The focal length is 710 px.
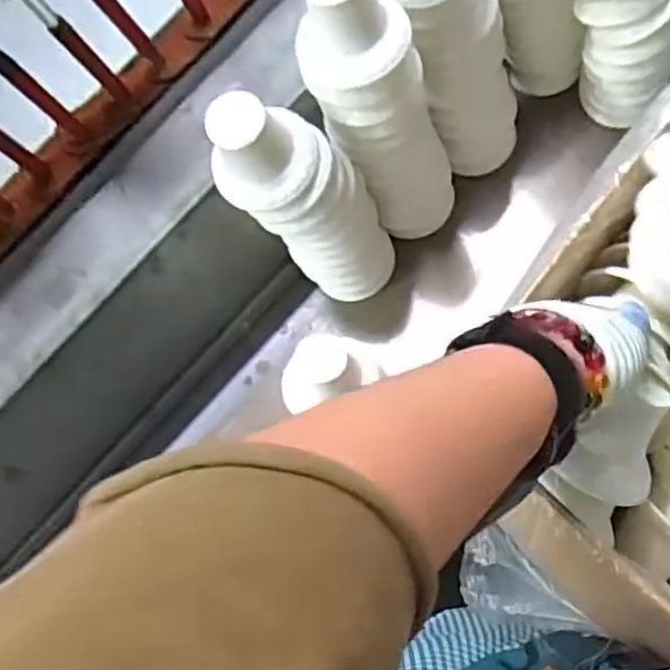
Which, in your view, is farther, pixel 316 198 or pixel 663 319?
pixel 316 198

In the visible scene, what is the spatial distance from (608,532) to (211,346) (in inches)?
23.17

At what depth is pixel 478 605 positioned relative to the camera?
59.8 centimetres

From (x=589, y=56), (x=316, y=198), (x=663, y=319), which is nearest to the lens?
(x=663, y=319)

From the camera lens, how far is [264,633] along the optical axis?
0.164 metres

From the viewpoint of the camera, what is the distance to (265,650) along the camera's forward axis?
16.0 centimetres

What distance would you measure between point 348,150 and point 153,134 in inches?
7.63

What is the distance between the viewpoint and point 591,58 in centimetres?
78.8

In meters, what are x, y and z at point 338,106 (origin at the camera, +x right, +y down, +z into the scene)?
(0.014, -0.191, 0.682)

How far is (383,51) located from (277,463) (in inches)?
20.43

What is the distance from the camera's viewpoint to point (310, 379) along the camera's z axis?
0.720 meters

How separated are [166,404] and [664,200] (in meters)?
0.674

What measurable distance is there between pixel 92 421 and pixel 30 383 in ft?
0.370

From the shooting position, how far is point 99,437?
34.91 inches

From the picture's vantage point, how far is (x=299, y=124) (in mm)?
703

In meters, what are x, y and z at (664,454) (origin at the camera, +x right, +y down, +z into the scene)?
(0.221, 0.079, 0.436)

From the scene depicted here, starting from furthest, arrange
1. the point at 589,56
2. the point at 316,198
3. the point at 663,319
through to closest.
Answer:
the point at 589,56 > the point at 316,198 > the point at 663,319

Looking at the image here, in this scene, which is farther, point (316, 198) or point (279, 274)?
point (279, 274)

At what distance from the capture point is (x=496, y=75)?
788mm

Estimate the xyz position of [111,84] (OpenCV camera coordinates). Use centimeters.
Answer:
(-19.3, -22.1, 79.1)

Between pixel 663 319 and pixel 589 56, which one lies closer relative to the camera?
pixel 663 319

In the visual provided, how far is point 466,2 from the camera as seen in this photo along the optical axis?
0.707m

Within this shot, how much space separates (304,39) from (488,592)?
1.651ft
